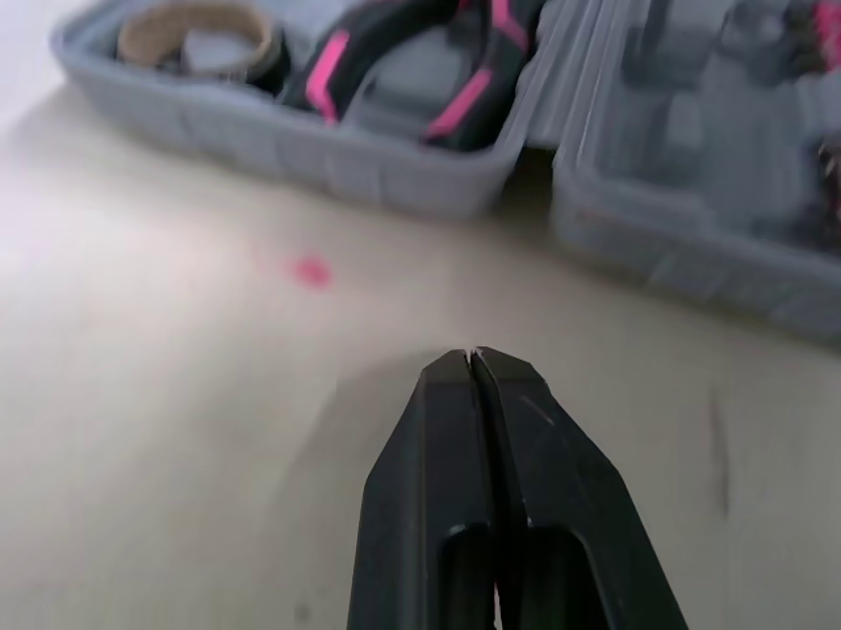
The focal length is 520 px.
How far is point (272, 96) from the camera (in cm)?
13.3
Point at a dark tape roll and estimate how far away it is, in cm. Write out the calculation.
Location: (153, 36)
Endpoints: (125, 22), (286, 54)
Apparent size = √((286 − 125)² + (54 − 22)²) = 164 px
Physical size ≈ 4.2 cm
Distance from the camera = focal length × physical size / apparent size = 520 × 4.2 / 164 = 13.3 cm
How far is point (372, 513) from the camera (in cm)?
6.3
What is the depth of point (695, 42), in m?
0.152
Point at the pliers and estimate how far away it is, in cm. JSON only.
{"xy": [468, 125], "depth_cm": 11.6}
